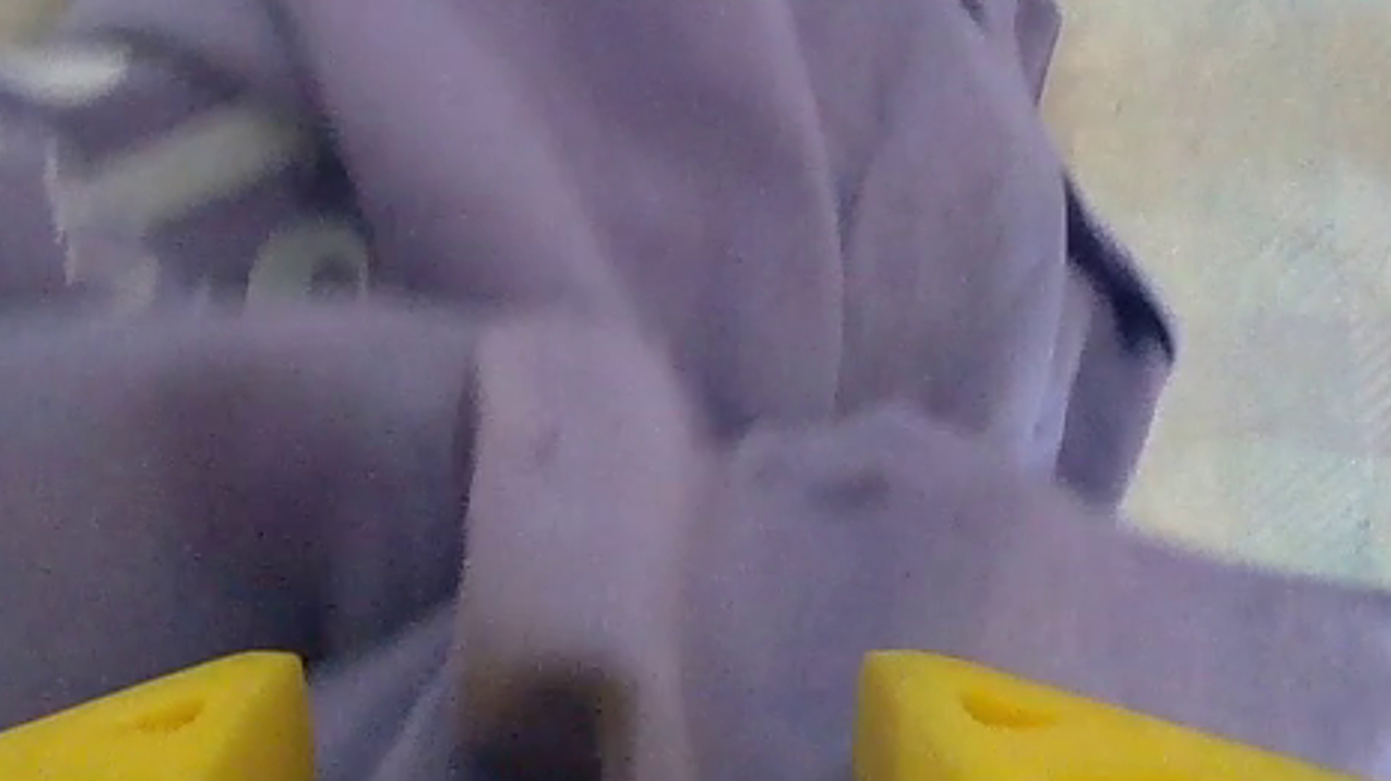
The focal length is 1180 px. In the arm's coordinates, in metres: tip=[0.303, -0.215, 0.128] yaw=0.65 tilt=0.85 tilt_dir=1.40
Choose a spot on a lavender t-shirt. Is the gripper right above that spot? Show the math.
Lavender t-shirt: pixel (620, 88)
Going straight down, the gripper lands at: (573, 711)
Error right in the picture ≈ 0.060 m
Error up in the picture ≈ 0.071 m
Picture right, in the arm's axes = (cos(yaw), sin(yaw)) = (cos(0.65), sin(0.65)) = (0.796, 0.605)
Picture up, in the arm's axes = (-sin(yaw), cos(yaw)) = (-0.605, 0.796)
Move = error right · picture right + error up · picture up = 0.060 · (0.796, 0.605) + 0.071 · (-0.605, 0.796) = (0.005, 0.093) m
New position = tip + move = (0.303, -0.215) + (0.005, 0.093) = (0.308, -0.122) m
Distance to move = √(0.005² + 0.093²) = 0.093 m
Lined up (within 0.02 m)? 0.093 ≥ 0.02, so no
